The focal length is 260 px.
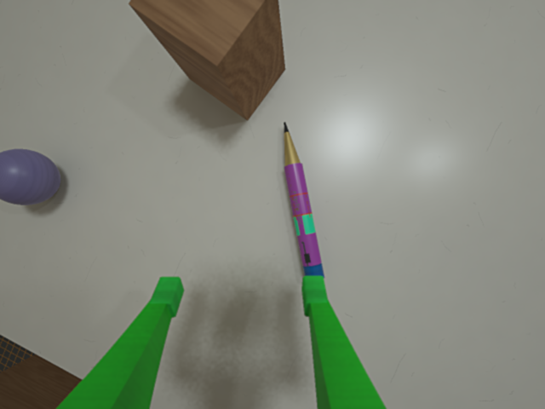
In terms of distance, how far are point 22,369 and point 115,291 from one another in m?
0.556

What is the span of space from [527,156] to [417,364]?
16.5 cm

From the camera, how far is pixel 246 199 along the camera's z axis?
0.203m

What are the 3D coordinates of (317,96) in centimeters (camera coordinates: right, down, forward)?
(3.4, -8.3, 20.1)

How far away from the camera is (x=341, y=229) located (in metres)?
0.195

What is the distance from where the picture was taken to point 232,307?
0.201m

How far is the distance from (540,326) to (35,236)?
0.388 meters

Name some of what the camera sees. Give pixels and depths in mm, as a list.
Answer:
- marker [301,210]: 184 mm
- block [221,45]: 130 mm
- ball [27,177]: 186 mm

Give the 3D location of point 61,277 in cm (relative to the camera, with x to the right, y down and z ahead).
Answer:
(-17.4, 6.0, 21.7)

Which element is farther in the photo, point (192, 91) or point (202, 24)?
point (192, 91)

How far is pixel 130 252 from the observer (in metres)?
0.211

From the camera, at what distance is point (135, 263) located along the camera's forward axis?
8.29 inches

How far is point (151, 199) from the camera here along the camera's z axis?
0.694ft

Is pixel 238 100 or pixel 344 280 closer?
pixel 238 100

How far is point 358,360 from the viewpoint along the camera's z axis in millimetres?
92

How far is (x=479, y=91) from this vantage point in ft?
0.618

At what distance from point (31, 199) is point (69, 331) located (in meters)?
0.110
